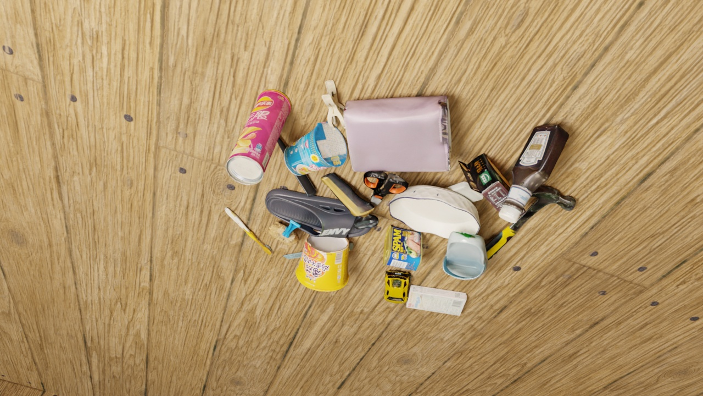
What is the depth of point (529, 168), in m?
0.924
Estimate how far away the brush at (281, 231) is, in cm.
120.2
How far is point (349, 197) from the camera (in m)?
1.123
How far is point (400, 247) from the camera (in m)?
1.197
